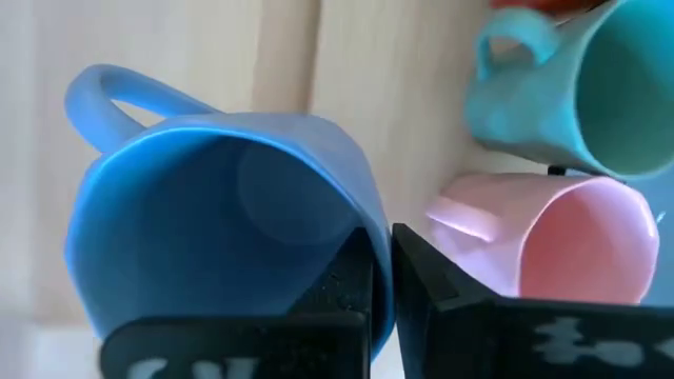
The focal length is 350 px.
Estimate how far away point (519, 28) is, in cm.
17.0
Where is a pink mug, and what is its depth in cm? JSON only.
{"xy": [551, 236], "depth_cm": 21.1}
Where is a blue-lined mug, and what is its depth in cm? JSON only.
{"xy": [195, 221], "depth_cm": 13.7}
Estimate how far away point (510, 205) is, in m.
0.184
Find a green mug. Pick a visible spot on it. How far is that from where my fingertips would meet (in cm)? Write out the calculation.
Where the fingertips would meet: at (372, 249), depth ≈ 10.9 cm
Green mug: at (570, 103), depth ≈ 16.0 cm
Ahead = object depth − fingertip depth = 16.0 − 10.9 = 5.1 cm
Right of the fingertips ≈ 9.8 cm
Down from the fingertips ≈ -5.9 cm
Total distance = √(ahead² + right² + down²) = √(5.1² + 9.8² + (-5.9)²) = 12.5 cm
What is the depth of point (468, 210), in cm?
21.1
